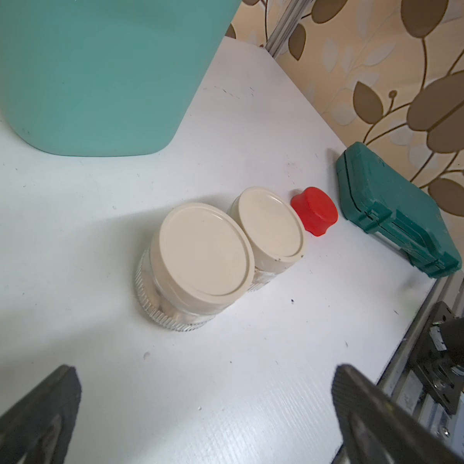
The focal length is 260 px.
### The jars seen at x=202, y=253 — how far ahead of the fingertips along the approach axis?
10.0 cm

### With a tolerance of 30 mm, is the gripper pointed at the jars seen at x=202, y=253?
Yep

